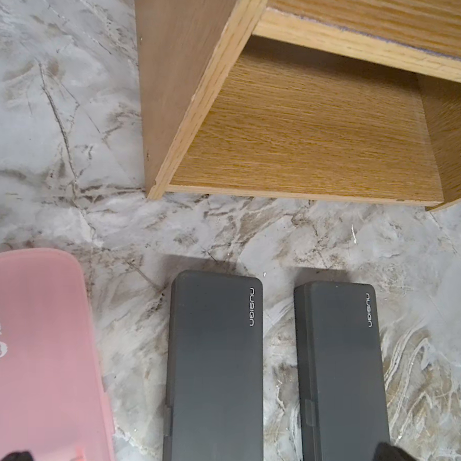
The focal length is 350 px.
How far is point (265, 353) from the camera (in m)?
0.288
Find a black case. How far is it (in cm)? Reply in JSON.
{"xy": [340, 367], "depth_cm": 27.9}
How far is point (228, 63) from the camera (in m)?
0.146
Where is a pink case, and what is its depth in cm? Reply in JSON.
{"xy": [39, 406], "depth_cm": 21.2}
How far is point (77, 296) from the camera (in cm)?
23.2
